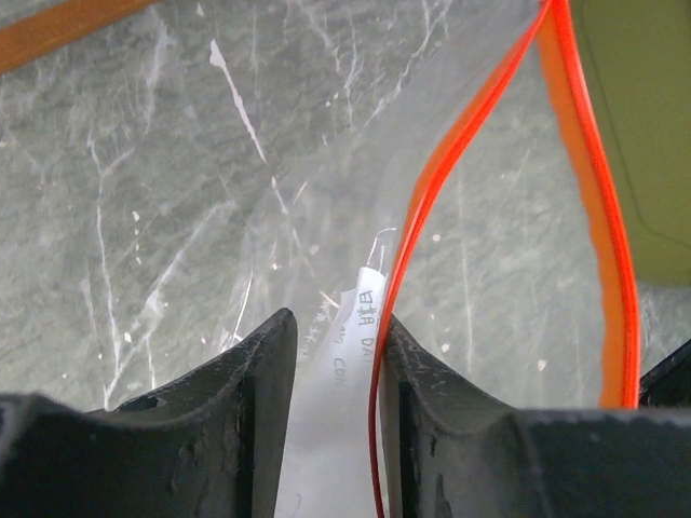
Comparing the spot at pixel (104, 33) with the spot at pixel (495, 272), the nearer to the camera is the spot at pixel (104, 33).
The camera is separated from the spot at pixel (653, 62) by 360 millimetres.
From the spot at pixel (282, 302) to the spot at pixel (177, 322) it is 75 millimetres.
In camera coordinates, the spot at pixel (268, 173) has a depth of 359 millimetres.
